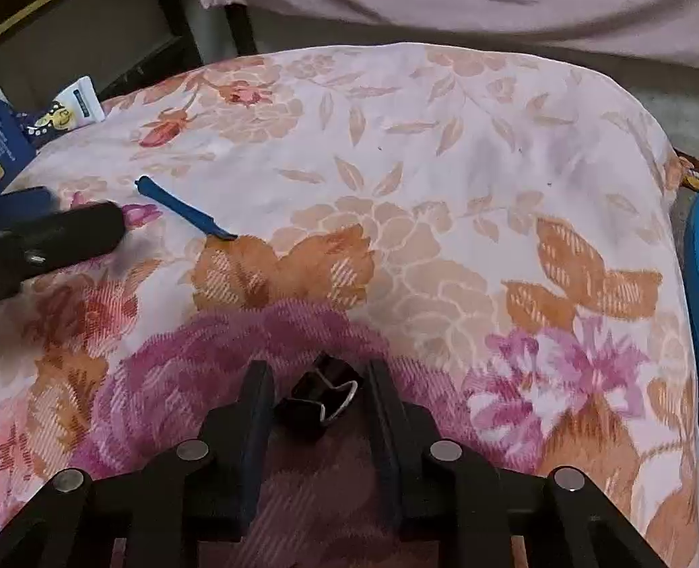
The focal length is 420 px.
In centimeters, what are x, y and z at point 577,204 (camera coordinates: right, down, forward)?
(10.1, -3.4, 16.1)

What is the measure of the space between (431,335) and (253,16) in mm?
1328

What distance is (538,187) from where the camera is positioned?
173 mm

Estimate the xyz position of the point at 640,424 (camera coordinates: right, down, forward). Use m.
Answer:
(0.092, 0.045, 0.101)

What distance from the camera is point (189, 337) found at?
0.132 m

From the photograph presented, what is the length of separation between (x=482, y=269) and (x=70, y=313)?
16.2cm

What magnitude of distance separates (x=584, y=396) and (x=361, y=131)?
175 mm

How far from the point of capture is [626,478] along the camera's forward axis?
0.094m

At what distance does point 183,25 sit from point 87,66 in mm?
398

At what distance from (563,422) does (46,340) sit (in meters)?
0.189

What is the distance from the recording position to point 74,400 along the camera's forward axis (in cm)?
11.7

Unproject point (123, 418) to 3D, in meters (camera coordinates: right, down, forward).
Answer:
(-0.070, 0.044, 0.112)

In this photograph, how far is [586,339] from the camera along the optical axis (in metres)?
0.120

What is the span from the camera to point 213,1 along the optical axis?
0.933 metres

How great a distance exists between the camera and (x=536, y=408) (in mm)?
110

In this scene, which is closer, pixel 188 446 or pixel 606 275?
pixel 188 446

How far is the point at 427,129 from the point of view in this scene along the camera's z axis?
8.34 inches

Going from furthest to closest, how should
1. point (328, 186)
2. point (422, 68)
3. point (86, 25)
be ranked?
point (86, 25) > point (422, 68) > point (328, 186)

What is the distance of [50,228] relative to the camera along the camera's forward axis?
9.9cm

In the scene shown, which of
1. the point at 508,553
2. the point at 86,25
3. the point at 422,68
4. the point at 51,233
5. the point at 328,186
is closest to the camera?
the point at 508,553

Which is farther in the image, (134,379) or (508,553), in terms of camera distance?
(134,379)

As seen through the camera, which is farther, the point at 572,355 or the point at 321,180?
the point at 321,180

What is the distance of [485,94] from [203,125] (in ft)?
0.576
